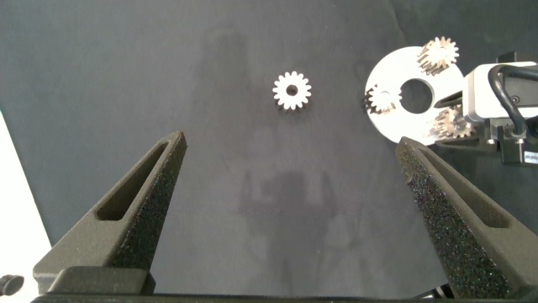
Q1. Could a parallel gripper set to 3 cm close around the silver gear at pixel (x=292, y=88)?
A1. nope

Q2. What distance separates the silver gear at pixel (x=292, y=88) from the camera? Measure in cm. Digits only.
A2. 38.1

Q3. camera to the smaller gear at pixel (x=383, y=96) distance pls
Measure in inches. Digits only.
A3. 14.1

